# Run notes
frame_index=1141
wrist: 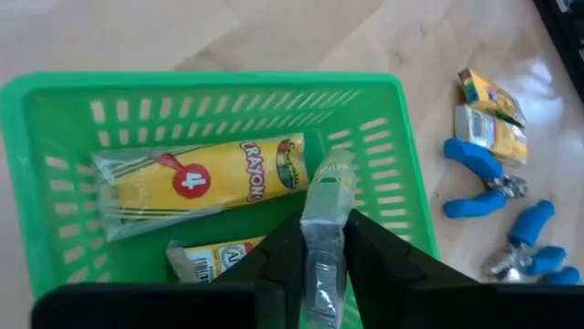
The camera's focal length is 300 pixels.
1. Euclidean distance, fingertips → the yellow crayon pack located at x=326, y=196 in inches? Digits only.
0.7
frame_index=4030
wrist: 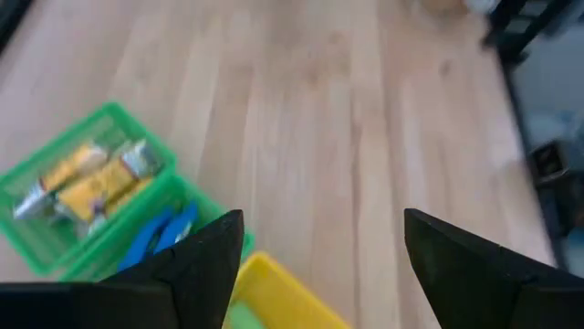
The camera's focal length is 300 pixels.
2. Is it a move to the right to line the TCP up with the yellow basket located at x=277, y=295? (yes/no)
no
